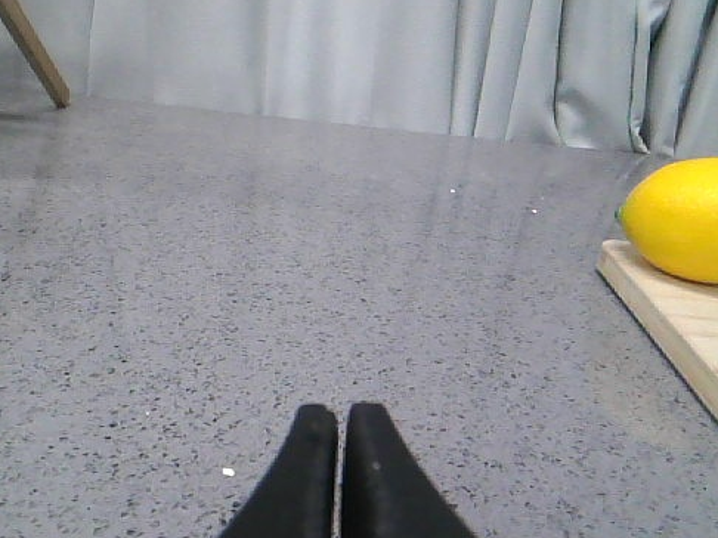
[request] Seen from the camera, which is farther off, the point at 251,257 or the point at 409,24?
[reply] The point at 409,24
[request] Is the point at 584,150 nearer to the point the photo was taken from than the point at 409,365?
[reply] No
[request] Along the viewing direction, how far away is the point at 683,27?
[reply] About 704 millimetres
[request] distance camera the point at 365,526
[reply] About 85 millimetres
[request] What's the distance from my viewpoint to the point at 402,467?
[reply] About 91 millimetres
